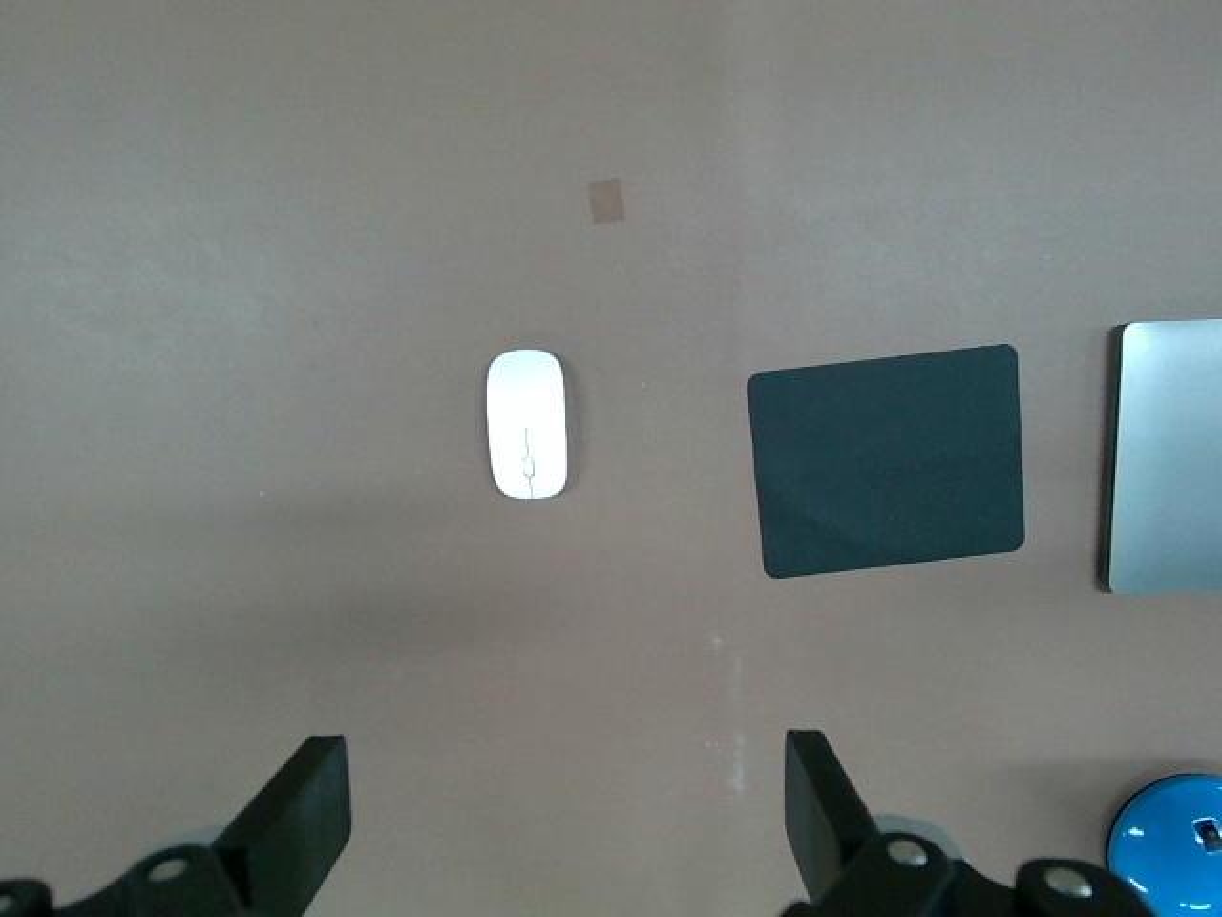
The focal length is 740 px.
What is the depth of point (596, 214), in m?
0.54
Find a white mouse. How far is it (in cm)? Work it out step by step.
Position in the image: (527, 438)
Endpoints: (526, 350), (526, 497)
Apparent span = 497 − 350 = 147 px
Actual span ≈ 11.2 cm
Distance from the camera = focal length × actual span / apparent span = 740 × 11.2 / 147 = 56.4 cm
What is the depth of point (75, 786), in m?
0.61
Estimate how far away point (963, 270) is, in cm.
54.9
